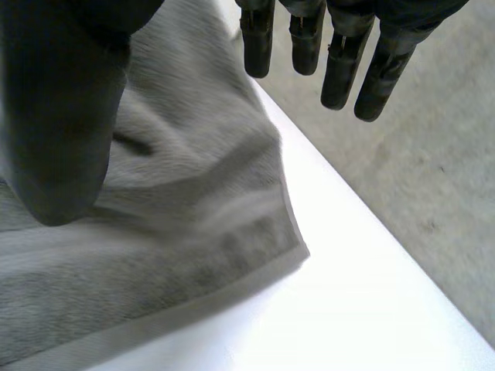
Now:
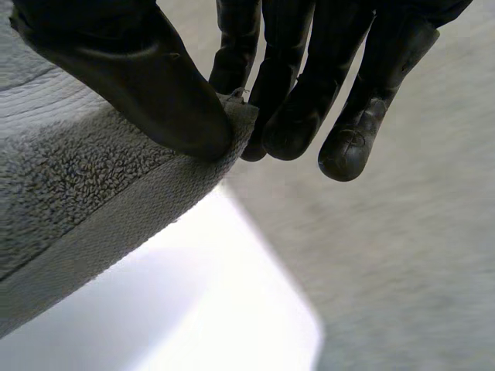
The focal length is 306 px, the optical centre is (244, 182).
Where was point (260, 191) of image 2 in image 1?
[463, 253]
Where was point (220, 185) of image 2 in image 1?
[402, 245]
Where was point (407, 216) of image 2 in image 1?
out of view
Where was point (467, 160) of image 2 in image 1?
out of view
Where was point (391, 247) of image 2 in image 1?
out of view
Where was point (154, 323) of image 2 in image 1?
out of view
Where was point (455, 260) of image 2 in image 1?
out of view
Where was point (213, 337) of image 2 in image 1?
out of view
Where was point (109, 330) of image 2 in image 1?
out of view
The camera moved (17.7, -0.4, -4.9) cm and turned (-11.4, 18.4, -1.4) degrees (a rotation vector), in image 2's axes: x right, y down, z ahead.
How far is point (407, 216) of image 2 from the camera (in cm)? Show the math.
In image 1: out of view, so can't triangulate
Depth by eye ≈ 63.4 cm
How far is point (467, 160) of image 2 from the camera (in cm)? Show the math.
In image 1: out of view, so can't triangulate
Depth by eye ≈ 57.5 cm
